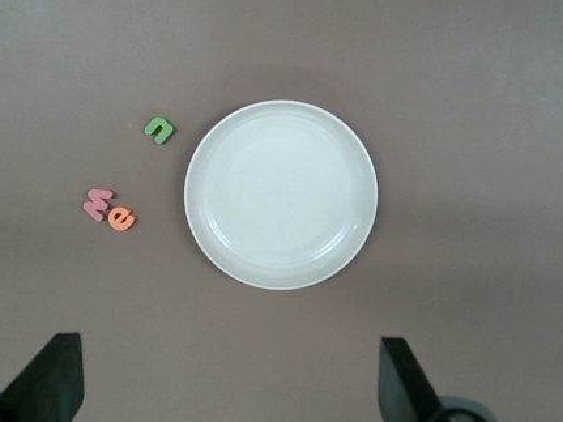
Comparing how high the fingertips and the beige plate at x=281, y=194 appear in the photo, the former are lower.
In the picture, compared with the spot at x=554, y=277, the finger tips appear lower.
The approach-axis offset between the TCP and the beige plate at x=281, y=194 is 37 cm.
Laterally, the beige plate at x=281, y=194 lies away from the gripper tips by 3 cm to the right.
